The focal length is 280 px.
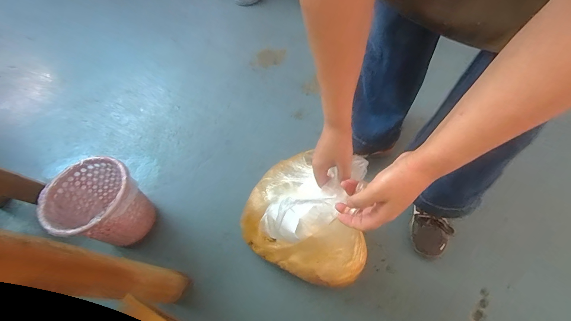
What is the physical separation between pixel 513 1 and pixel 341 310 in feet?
2.269

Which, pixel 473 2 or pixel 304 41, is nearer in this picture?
pixel 473 2

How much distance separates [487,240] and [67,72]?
1.842 metres

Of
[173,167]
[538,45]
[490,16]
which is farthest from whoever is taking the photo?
[173,167]

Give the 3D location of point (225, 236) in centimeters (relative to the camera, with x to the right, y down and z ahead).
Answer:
(-17.5, 22.1, 80.4)

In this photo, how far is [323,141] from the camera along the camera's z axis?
0.465 m

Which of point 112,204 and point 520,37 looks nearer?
point 520,37

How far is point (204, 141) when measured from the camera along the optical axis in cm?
100.2

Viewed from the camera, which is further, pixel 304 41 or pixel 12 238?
pixel 304 41

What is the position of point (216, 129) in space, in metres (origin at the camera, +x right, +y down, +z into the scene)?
(-0.257, -0.115, 1.026)

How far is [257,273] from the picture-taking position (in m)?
0.766

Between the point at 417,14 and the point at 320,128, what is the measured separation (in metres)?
0.620

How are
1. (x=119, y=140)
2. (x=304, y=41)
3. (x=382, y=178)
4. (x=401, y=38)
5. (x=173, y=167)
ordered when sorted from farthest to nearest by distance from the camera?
1. (x=304, y=41)
2. (x=119, y=140)
3. (x=173, y=167)
4. (x=401, y=38)
5. (x=382, y=178)

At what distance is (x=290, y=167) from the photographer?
25.57 inches

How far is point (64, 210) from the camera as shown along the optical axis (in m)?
0.734

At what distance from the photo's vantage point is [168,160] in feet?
3.201

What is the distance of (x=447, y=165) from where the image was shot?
1.069 ft

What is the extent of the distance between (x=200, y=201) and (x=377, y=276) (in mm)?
555

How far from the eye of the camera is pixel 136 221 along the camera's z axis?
0.775 meters

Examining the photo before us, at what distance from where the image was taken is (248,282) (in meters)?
0.753

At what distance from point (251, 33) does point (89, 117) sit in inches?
32.78

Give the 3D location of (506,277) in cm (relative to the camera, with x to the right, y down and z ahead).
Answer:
(56.1, 29.7, 70.2)

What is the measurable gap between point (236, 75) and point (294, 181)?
2.575 ft
